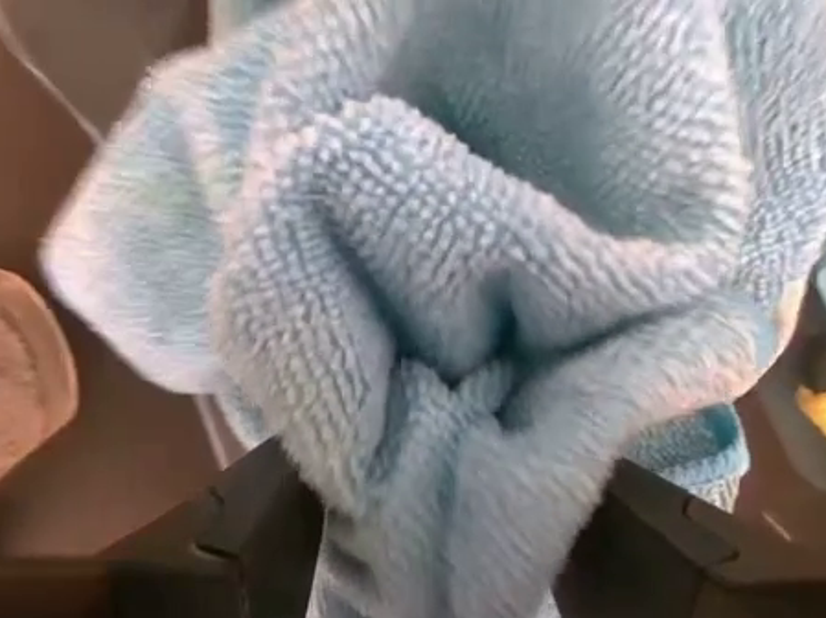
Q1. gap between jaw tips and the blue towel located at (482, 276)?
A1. 4.2 cm.

